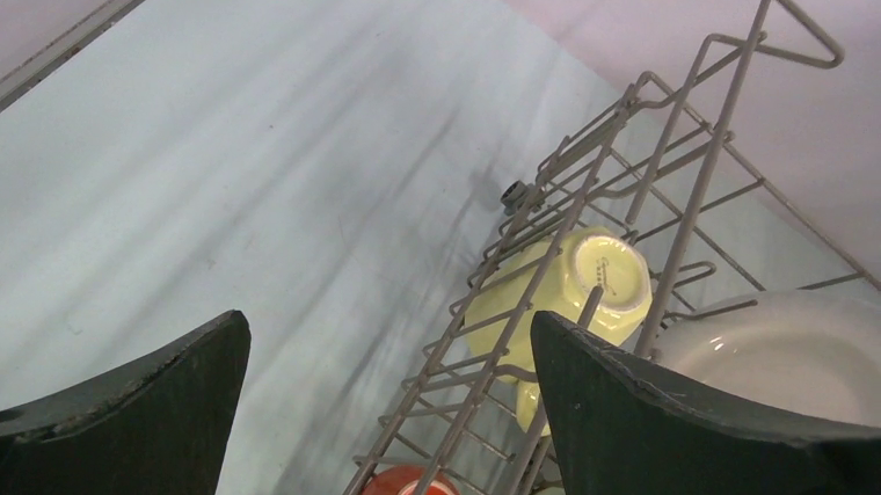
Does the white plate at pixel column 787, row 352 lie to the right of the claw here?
yes

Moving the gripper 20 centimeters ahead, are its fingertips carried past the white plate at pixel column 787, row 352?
yes

